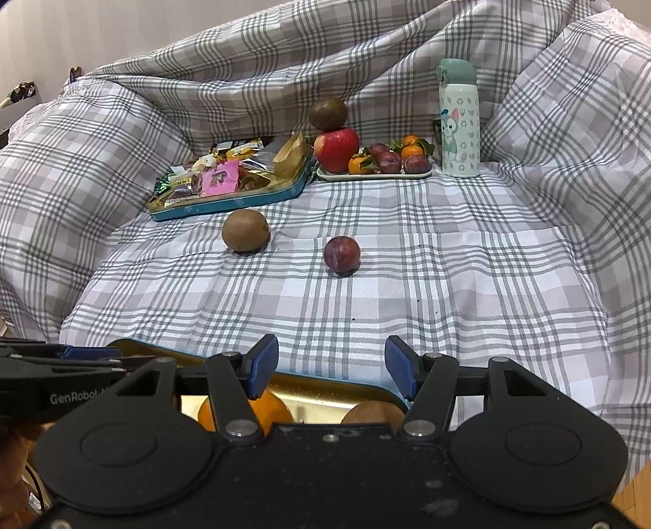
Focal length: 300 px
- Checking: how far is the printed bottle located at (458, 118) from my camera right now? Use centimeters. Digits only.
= 39.2
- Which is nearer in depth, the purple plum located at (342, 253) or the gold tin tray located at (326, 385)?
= gold tin tray
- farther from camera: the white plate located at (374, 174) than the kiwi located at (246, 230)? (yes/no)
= Yes
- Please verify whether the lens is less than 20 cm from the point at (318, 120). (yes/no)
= No
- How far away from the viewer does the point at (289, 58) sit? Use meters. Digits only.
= 0.476
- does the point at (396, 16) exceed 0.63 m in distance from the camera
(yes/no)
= No
